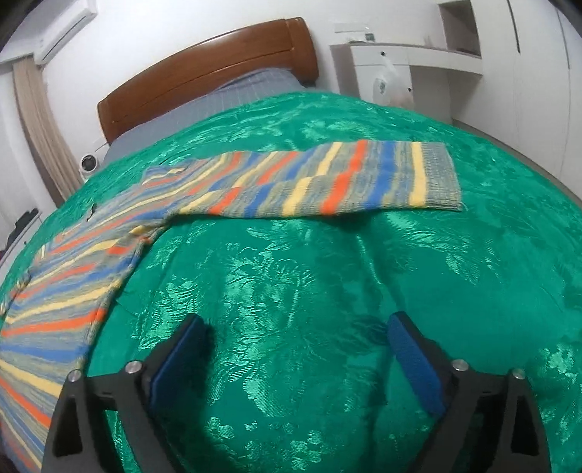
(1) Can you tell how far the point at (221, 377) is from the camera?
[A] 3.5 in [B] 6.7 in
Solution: [A] 3.5 in
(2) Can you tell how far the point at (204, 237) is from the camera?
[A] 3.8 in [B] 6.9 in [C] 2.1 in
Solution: [B] 6.9 in
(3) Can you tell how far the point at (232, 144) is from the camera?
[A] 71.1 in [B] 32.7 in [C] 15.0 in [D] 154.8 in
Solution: [C] 15.0 in
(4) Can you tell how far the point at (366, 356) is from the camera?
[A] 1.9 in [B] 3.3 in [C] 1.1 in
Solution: [B] 3.3 in
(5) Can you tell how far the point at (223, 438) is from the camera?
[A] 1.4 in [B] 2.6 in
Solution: [B] 2.6 in
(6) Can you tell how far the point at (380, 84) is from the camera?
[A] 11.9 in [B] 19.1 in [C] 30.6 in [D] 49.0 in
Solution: [D] 49.0 in
